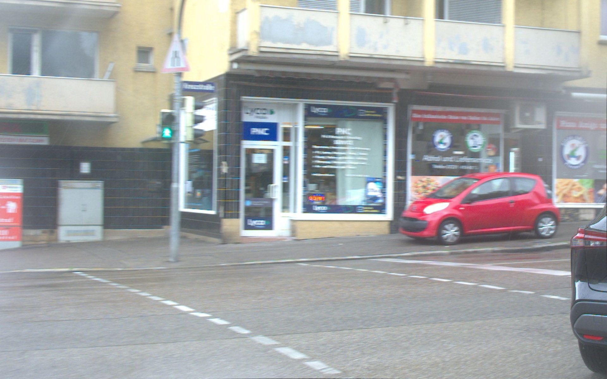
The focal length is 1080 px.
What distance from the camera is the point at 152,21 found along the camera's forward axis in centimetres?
2961

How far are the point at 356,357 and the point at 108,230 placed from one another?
2085 centimetres

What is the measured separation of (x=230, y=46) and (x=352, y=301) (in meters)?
13.0

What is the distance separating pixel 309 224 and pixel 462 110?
4.80 m

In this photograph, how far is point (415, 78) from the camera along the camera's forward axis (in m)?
25.0

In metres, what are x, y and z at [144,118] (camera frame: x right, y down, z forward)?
(-4.27, -1.81, 29.54)

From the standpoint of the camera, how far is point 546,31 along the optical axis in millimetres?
25270

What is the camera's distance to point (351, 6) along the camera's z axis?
23.5 m

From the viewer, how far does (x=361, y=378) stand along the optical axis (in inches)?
317

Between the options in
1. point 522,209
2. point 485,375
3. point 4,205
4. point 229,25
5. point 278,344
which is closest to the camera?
point 485,375

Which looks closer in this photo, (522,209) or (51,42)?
(522,209)

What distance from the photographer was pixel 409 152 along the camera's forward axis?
25658 millimetres

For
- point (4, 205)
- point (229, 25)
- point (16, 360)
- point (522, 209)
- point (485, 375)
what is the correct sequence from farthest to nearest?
point (4, 205) → point (229, 25) → point (522, 209) → point (16, 360) → point (485, 375)

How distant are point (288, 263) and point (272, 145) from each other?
506cm

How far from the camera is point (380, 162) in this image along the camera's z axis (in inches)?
1008

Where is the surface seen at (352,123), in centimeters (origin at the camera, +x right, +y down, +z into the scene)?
(119, -144, 2538)

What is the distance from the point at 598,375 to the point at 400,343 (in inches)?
106

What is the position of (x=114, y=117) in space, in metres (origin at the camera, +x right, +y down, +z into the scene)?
(-4.84, -1.74, 28.11)

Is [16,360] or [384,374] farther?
[16,360]

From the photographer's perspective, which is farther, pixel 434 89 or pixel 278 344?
pixel 434 89

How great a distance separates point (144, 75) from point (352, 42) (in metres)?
8.13

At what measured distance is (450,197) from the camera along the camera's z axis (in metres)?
23.1

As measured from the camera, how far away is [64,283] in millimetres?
16974
